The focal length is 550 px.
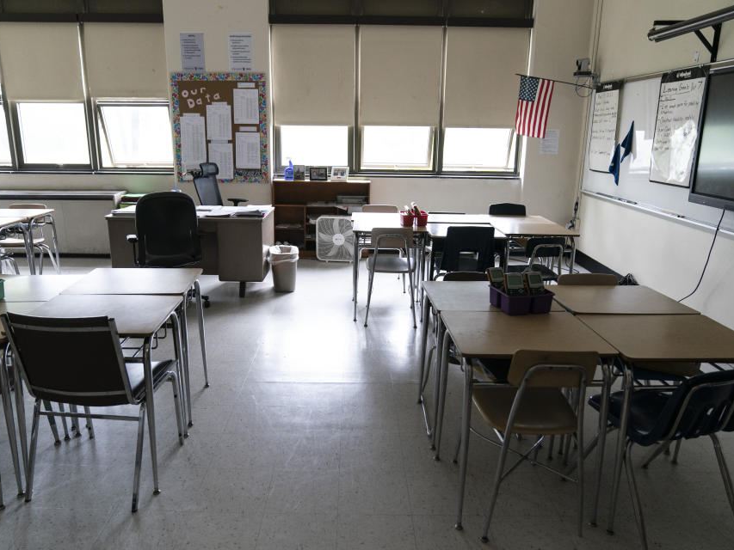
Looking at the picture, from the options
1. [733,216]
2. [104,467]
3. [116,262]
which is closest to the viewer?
[104,467]

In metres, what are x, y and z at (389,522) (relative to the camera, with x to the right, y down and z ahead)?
(0.10, 1.10, 2.44)

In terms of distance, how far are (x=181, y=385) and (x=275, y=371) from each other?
833 mm

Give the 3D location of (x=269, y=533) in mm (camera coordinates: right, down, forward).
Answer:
(-418, 1112, 2357)

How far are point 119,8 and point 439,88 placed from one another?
13.9 feet

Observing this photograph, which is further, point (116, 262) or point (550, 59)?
point (550, 59)

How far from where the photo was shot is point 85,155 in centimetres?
743

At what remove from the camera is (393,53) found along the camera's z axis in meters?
7.01

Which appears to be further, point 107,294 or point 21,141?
point 21,141

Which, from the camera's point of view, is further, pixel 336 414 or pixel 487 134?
pixel 487 134

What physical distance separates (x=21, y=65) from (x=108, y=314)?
610 cm

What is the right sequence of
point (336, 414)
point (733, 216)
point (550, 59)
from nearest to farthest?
point (336, 414) < point (733, 216) < point (550, 59)

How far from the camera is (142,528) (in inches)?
93.0

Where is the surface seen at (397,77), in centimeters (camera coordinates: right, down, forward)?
(39, -254, 708)

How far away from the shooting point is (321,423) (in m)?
3.23

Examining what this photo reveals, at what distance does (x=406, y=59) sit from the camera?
703 cm

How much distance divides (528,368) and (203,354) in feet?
7.45

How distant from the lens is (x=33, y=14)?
22.4ft

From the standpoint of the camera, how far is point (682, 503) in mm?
2618

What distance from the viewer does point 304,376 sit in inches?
151

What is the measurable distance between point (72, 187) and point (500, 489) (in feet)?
22.7

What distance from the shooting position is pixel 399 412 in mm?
3369

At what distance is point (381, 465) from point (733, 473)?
1.79 m
